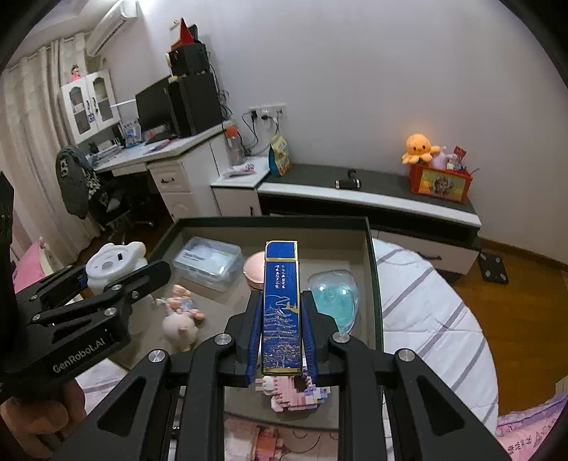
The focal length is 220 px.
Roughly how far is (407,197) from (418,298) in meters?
0.874

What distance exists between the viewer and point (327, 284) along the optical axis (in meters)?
0.254

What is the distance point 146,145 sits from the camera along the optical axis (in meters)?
1.358

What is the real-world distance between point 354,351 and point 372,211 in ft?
3.235

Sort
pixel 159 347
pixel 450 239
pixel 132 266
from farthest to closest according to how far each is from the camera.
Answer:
pixel 450 239 → pixel 159 347 → pixel 132 266

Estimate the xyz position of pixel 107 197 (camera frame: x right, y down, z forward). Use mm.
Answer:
(-1389, -371, 1337)

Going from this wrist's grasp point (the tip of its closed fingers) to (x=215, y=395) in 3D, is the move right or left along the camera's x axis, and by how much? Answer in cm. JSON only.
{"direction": "left", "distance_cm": 1.9}

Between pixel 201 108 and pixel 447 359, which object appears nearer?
pixel 447 359

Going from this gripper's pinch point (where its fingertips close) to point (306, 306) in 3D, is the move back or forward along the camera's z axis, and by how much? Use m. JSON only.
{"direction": "back", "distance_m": 0.032}

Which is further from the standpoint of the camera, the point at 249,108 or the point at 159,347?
the point at 249,108

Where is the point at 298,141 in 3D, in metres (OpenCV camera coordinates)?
(0.113, -0.617, 1.222)

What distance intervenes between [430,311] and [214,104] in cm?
141.3

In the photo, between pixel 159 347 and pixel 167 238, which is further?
pixel 167 238

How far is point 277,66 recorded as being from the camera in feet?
3.068

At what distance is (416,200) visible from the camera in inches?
34.81

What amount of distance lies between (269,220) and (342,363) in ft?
0.783

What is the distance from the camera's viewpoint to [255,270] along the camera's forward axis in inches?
8.71

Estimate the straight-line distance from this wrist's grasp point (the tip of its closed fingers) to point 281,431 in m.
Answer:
0.125

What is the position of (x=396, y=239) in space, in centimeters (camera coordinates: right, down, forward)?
(55.7, -1.6, 94.6)

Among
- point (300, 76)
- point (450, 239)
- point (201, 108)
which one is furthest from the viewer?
point (201, 108)

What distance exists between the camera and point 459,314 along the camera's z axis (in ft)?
0.613

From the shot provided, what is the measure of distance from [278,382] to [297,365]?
9.2 centimetres

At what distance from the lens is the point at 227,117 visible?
1.248 meters

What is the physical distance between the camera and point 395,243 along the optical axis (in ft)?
3.145

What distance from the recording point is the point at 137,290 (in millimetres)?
110

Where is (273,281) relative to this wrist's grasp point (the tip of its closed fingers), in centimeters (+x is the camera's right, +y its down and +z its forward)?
(-0.4, -1.7, -1.7)

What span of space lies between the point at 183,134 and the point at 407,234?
131.3 cm
